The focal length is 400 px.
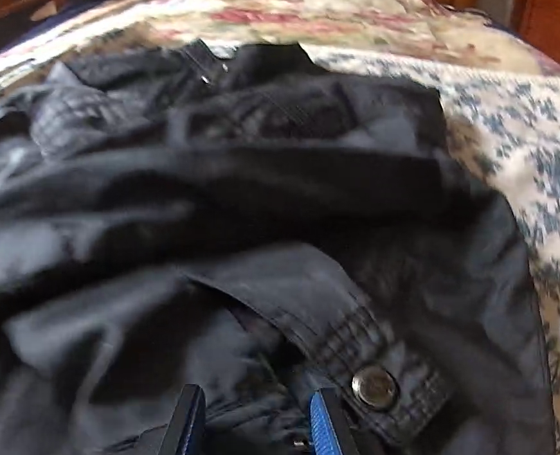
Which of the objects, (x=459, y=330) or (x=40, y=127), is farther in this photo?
(x=40, y=127)

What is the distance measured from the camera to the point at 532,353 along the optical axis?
156mm

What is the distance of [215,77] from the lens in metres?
0.425

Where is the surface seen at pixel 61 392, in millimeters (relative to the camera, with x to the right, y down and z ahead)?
(-81, 59, 121)

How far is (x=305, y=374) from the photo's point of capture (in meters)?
0.141

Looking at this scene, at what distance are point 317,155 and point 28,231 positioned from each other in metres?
0.159

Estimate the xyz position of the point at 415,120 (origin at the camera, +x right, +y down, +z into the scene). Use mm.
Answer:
(100, -82, 276)

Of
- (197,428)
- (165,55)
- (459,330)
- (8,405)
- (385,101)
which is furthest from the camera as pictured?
(165,55)

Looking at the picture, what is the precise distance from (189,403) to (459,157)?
326mm

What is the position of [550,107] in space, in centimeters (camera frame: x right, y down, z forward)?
(38.9, -19.3, 46.0)

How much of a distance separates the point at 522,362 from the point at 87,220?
0.220 metres

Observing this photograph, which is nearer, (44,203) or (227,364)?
(227,364)

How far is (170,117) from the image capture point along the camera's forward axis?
28.0 cm

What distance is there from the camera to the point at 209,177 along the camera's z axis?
19.7 cm

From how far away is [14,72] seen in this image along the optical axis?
0.571m

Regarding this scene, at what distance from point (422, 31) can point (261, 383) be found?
0.953 meters

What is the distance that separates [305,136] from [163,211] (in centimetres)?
13.3

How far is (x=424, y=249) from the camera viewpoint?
0.212 metres

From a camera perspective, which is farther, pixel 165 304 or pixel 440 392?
pixel 165 304

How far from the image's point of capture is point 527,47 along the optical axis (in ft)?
2.112

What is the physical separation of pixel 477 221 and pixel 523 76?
1.585ft

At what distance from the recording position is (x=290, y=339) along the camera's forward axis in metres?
0.144

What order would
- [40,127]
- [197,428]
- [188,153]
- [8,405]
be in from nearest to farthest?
1. [197,428]
2. [8,405]
3. [188,153]
4. [40,127]
